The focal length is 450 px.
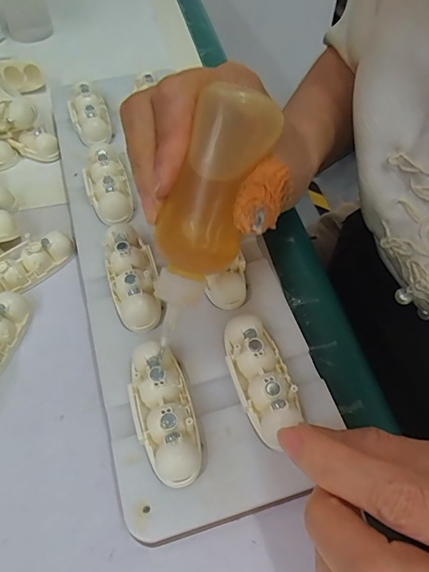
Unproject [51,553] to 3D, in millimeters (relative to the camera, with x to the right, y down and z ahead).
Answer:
(-67, 110, 185)

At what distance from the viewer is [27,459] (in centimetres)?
20.7

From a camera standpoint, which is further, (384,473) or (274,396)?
(274,396)

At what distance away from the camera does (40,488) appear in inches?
7.86

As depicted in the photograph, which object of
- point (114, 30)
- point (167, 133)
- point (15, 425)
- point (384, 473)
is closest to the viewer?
point (384, 473)

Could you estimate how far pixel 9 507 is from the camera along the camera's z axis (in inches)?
7.67

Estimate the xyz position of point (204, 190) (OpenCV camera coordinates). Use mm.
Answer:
(-4, -36, 167)

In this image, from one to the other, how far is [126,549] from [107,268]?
0.430 feet

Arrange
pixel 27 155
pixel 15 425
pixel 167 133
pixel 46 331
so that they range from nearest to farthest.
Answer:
pixel 167 133 → pixel 15 425 → pixel 46 331 → pixel 27 155

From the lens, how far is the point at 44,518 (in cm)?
19.3

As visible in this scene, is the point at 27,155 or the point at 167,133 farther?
the point at 27,155

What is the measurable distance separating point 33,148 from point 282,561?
0.297 m

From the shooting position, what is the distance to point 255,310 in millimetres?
231

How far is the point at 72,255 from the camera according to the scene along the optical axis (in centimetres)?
27.1

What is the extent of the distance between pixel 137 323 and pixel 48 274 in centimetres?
7.9

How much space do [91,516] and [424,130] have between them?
252 millimetres

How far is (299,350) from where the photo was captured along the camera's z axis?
0.220 metres

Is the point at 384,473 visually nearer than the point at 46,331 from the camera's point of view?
Yes

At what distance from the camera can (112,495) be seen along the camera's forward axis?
0.646 ft

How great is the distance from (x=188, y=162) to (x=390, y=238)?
0.148 metres

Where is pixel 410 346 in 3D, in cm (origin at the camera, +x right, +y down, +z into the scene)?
(15.1, 4.7, 34.7)

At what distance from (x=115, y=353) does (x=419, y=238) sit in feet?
0.583

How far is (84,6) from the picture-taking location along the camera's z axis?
47.4 centimetres
